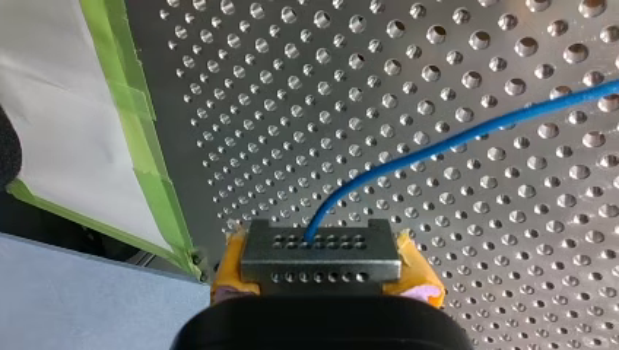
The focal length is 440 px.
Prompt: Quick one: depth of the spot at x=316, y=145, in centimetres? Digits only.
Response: 29.1

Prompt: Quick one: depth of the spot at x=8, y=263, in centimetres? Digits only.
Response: 58.7

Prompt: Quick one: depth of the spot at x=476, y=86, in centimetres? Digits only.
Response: 22.0

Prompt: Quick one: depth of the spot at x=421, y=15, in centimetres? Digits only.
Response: 20.9

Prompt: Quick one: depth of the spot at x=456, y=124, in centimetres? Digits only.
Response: 23.6

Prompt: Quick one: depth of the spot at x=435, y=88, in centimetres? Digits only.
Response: 22.8

